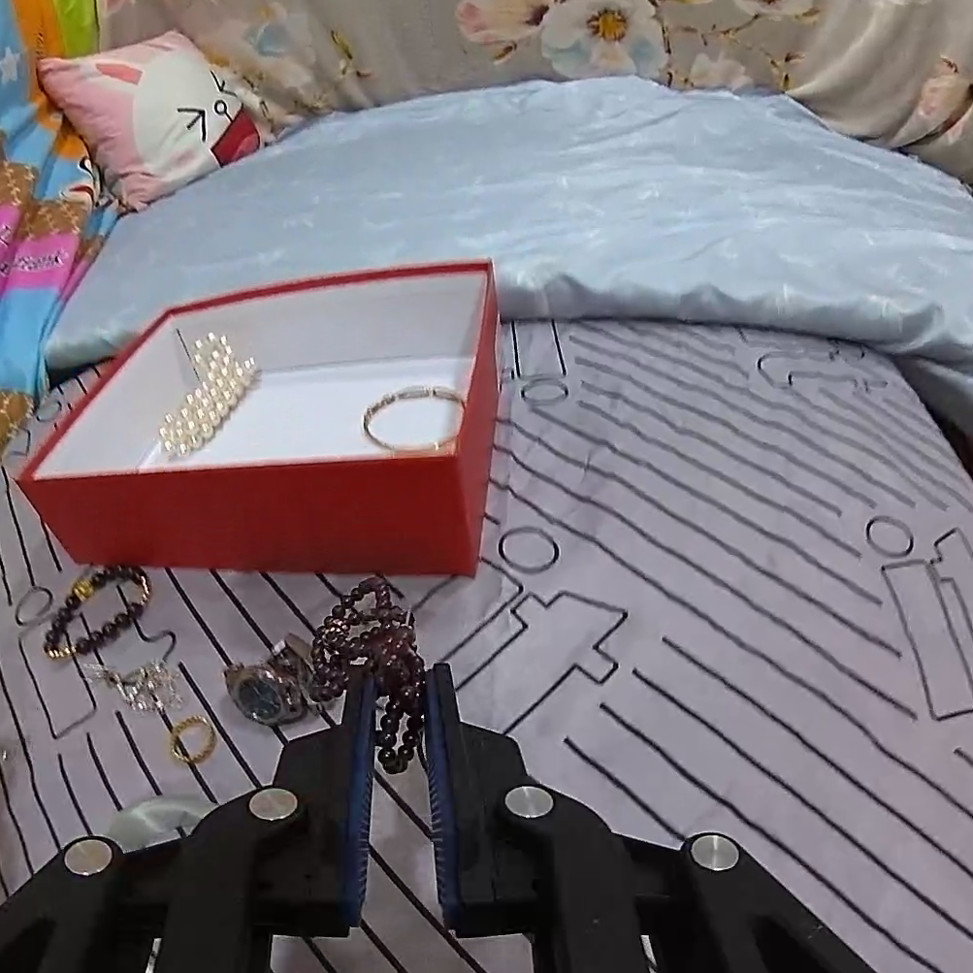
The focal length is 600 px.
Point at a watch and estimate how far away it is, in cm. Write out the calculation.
Location: (265, 691)
Edge pixels: (264, 660), (295, 721)
Apparent span = √((295 − 264)² + (721 − 660)²) = 68 px
Real span ≈ 2.6 cm
Distance = focal length × real span ÷ apparent span = 600 × 2.6 ÷ 68 = 22.9 cm
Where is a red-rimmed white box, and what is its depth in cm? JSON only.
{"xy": [292, 489], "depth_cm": 22.8}
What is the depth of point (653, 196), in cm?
45.4
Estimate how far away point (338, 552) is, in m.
0.25
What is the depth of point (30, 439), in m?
0.43
